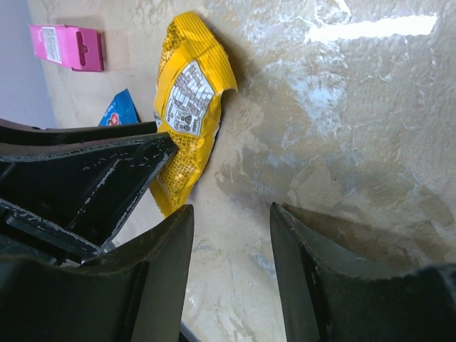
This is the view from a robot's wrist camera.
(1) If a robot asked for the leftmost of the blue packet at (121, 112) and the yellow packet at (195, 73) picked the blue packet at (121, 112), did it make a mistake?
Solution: no
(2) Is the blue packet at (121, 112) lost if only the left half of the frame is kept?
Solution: no
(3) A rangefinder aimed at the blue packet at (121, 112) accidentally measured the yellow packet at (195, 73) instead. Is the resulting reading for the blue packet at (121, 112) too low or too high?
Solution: too low
